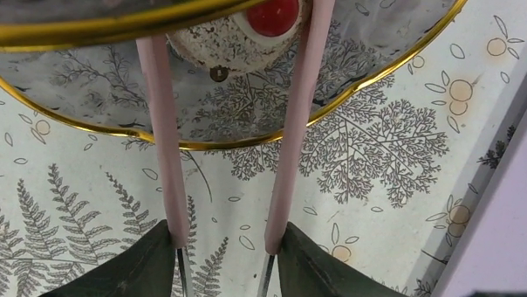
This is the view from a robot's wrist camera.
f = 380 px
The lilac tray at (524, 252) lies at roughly 0.184 m from the camera.
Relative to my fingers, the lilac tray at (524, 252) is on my right.
